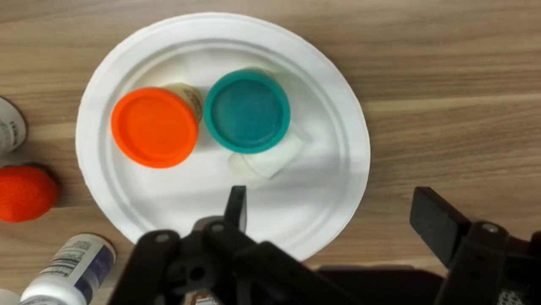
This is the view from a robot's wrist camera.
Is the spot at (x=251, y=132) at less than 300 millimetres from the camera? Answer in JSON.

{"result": true}

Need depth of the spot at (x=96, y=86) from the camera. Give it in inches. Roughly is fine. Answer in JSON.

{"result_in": 8}

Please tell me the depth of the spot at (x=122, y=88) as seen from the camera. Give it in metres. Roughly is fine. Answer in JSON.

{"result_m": 0.22}

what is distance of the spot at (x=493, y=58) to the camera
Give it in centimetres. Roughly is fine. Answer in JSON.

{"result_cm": 22}

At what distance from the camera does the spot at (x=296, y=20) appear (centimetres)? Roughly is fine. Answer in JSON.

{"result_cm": 21}

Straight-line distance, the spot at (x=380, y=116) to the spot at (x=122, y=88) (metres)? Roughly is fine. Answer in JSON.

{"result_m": 0.19}

